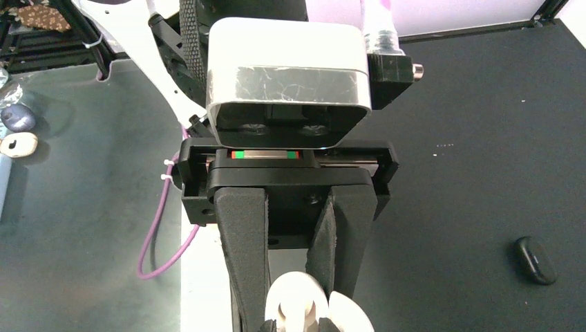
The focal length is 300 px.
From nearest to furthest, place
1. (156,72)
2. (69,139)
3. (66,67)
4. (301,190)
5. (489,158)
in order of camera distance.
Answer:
(301,190) < (156,72) < (489,158) < (69,139) < (66,67)

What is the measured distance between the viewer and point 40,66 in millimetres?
636

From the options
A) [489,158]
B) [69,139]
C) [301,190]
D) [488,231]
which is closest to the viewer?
[301,190]

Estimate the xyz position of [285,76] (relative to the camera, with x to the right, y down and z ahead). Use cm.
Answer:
(-0.1, -2.2, 7.2)

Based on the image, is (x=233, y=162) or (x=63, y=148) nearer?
(x=233, y=162)

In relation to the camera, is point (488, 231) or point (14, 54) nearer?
point (488, 231)

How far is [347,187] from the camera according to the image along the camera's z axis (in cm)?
12.6

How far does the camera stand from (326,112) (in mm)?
79

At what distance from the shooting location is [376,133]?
542 mm

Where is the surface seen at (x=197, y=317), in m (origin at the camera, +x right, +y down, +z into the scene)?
(-0.127, 0.207, 0.408)

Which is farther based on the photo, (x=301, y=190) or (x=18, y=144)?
(x=18, y=144)

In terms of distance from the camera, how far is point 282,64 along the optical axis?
72 mm

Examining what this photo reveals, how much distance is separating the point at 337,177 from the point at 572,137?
63.3cm

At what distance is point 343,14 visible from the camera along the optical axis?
62.6 centimetres

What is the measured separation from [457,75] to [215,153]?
0.626 m

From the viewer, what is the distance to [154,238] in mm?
461

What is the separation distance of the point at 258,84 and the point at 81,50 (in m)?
0.777

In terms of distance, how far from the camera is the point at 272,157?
5.18 inches

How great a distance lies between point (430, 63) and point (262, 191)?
623mm

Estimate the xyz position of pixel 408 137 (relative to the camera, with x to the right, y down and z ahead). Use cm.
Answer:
(21.4, -5.2, 53.6)

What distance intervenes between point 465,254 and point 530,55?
47.4 cm

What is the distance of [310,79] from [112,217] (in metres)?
0.510

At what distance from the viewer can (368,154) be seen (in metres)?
0.141
